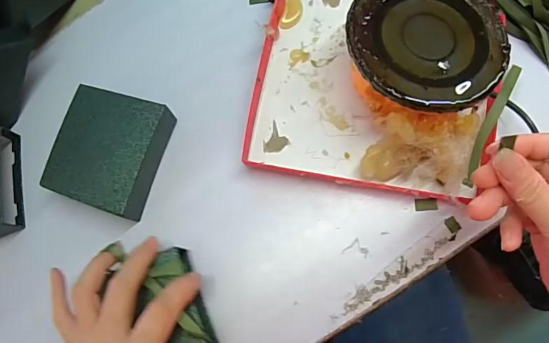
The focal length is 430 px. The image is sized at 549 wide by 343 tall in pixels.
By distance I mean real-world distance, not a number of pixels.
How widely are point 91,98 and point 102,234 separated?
0.114m

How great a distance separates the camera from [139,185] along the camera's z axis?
1.089 ft

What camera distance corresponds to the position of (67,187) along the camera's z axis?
323 millimetres

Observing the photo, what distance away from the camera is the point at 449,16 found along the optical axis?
28.4 centimetres

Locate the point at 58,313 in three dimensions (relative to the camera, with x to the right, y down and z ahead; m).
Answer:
(-0.165, 0.093, 0.277)

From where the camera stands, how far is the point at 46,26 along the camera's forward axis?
39.0 centimetres

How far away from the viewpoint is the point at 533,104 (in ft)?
1.117

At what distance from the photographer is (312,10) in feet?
1.184

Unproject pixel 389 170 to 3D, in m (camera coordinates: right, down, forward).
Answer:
(0.087, -0.002, 0.318)

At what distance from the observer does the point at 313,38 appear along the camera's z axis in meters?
0.357

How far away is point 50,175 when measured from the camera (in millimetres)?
327

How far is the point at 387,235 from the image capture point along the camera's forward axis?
1.067 feet

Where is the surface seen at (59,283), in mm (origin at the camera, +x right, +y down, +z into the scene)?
(-169, 74, 291)
